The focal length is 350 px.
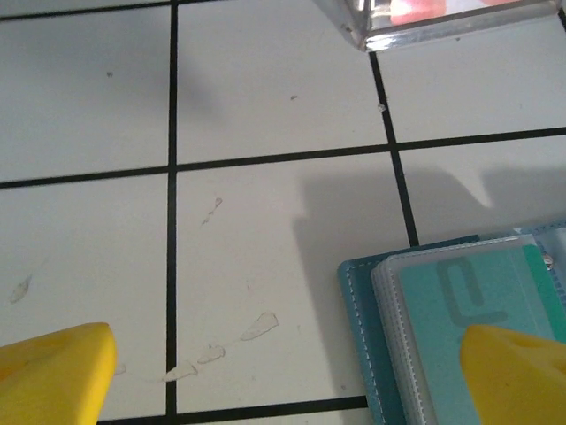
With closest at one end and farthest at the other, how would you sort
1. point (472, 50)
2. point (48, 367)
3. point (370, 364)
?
point (48, 367), point (370, 364), point (472, 50)

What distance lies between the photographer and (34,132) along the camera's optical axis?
0.165m

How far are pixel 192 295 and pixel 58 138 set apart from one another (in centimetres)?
10.0

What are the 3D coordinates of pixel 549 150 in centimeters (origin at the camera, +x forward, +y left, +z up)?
(15.3, -11.9, 2.8)

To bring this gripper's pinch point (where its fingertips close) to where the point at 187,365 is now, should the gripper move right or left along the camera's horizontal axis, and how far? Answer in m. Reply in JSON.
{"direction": "left", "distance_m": 0.037}

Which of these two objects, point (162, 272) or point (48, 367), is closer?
point (48, 367)

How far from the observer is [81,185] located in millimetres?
155

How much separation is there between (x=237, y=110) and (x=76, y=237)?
0.091 meters

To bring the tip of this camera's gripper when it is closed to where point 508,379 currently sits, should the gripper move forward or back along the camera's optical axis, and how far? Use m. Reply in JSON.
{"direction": "back", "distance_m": 0.018}

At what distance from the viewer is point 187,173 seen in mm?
156

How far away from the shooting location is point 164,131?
16.3 centimetres

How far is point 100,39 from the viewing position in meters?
0.182

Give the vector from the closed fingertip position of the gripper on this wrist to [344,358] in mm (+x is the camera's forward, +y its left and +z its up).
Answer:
(36, -22, -19)

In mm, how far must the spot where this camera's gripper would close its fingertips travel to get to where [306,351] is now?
41

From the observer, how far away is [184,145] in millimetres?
160

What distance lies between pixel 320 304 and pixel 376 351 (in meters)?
0.026

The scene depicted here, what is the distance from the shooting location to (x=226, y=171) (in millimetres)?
155

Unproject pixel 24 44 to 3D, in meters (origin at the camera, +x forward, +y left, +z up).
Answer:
(0.182, 0.135, 0.089)

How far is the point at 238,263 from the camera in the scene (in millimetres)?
142

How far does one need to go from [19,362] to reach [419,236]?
13.4cm

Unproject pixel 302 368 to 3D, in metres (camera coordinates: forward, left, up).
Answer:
(0.129, -0.008, -0.057)

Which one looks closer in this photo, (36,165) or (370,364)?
(370,364)

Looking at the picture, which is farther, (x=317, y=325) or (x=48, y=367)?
(x=317, y=325)

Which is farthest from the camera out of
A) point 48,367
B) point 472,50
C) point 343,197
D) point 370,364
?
point 472,50

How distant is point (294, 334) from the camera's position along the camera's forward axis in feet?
0.436

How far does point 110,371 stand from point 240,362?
4.9 centimetres

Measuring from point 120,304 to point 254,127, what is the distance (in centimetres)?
9.4
